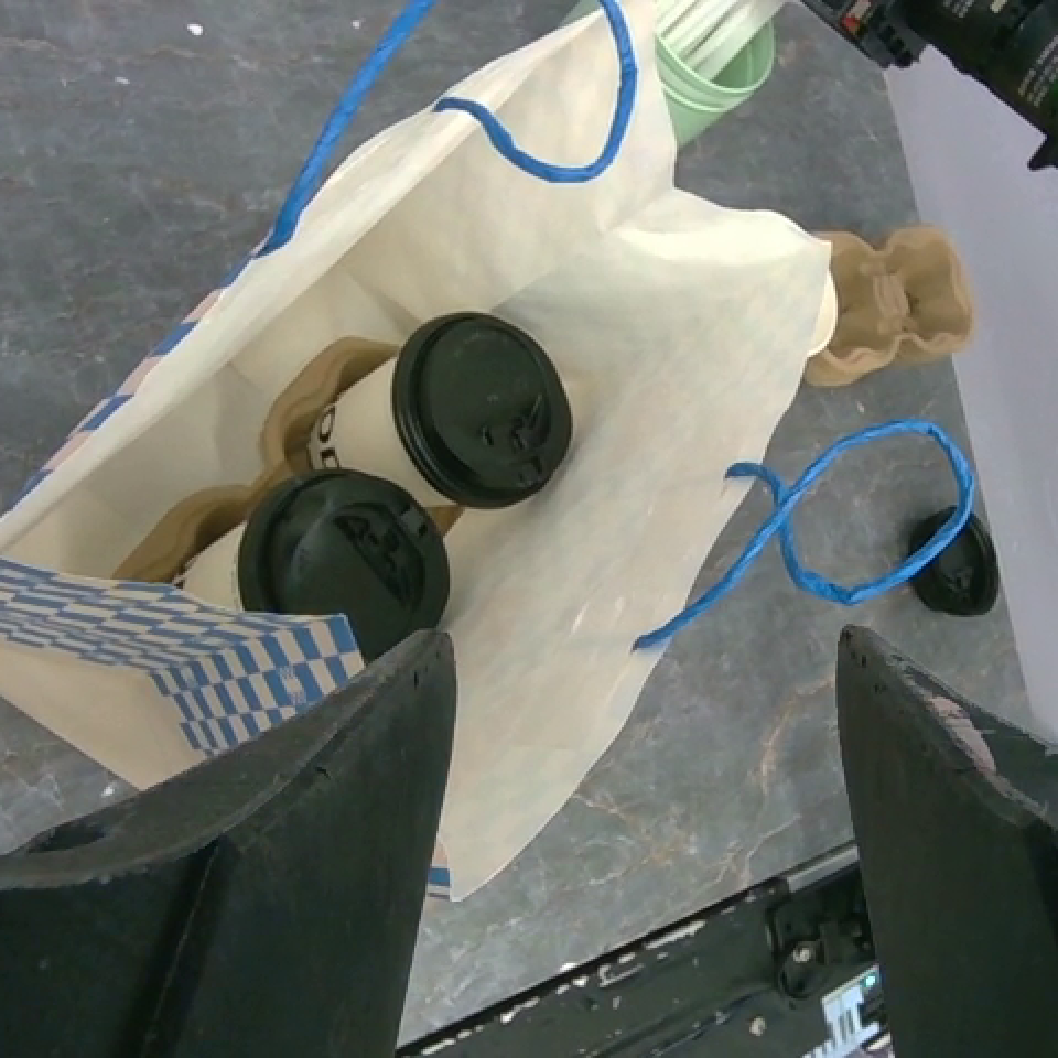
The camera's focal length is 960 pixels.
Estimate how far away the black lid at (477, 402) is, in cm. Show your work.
Physical size ≈ 8.5 cm
Edges: (437, 321), (524, 496)
Size in the image = sqrt((524 - 437)^2 + (496 - 321)^2) = 195 px
Distance from the camera = focal length * physical size / size in the image = 960 * 8.5 / 195 = 41.8 cm
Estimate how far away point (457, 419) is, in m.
0.40
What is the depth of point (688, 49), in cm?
56.5
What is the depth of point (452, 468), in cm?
40.3
